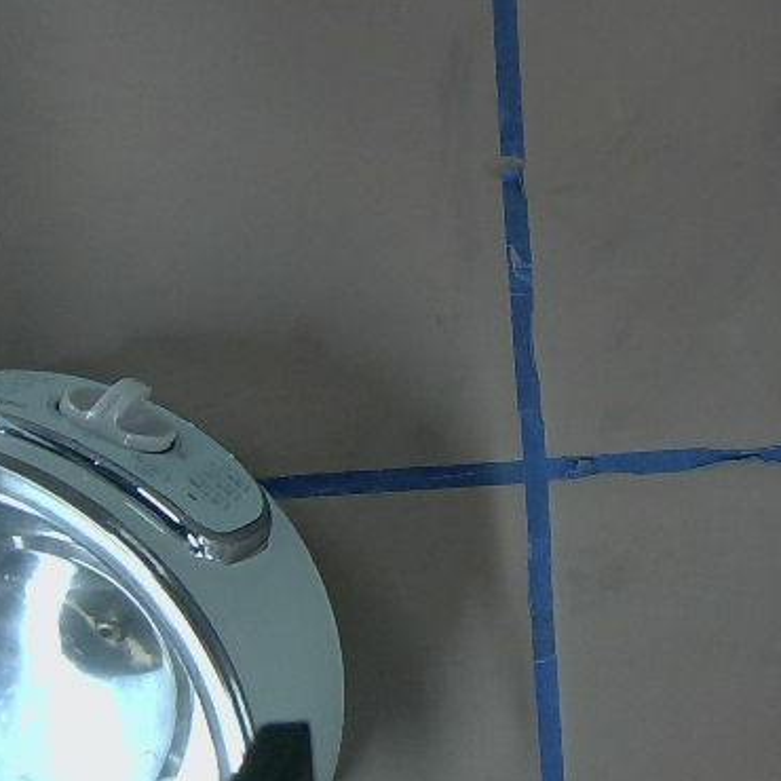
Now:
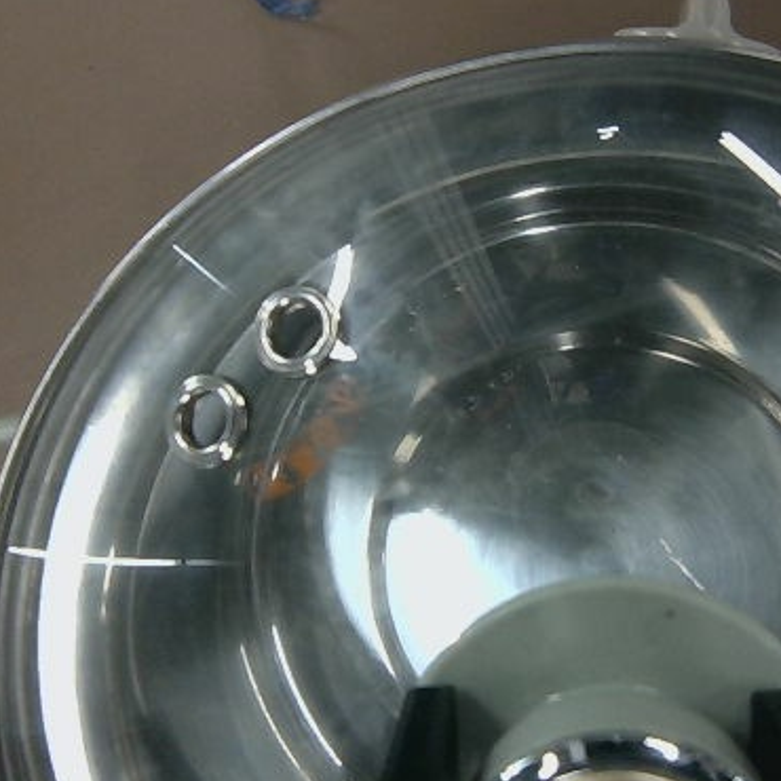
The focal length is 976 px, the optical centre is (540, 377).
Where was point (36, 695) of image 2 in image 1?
out of view
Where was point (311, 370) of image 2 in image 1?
out of view
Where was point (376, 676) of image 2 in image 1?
out of view
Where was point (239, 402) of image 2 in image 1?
out of view
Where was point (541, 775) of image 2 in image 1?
out of view
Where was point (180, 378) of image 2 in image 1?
out of view
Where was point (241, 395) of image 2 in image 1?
out of view
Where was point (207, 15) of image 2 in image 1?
out of view
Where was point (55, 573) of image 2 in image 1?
out of view
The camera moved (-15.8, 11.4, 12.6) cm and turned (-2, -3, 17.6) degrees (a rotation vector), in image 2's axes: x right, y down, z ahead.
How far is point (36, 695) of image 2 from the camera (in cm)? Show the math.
In image 1: out of view, so can't triangulate
Depth by eye ≈ 18.8 cm
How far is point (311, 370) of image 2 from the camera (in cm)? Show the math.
In image 1: out of view, so can't triangulate
Depth by eye ≈ 21.3 cm
